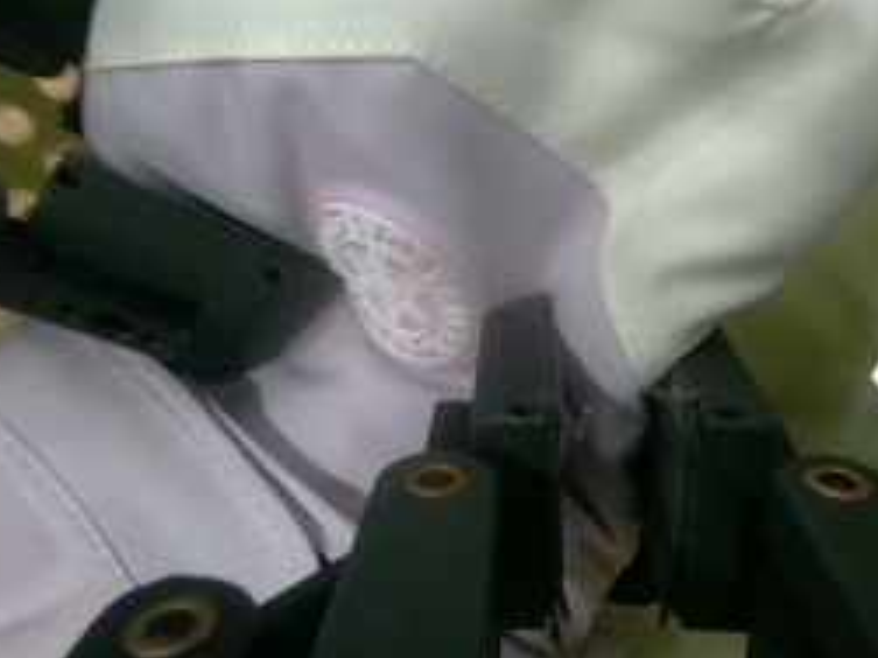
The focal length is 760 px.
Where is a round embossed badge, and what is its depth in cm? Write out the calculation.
Location: (393, 281)
Endpoints: (350, 204), (446, 359)
Span in pixels = √((446 - 350)² + (359 - 204)²) = 182 px
Physical span ≈ 2.2 cm
Distance = focal length × physical span / span in pixels = 760 × 2.2 / 182 = 9.2 cm
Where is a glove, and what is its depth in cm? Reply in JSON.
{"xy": [477, 134], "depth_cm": 8.0}
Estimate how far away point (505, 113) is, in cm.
7.8
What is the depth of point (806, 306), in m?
0.162
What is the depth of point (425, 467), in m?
0.069
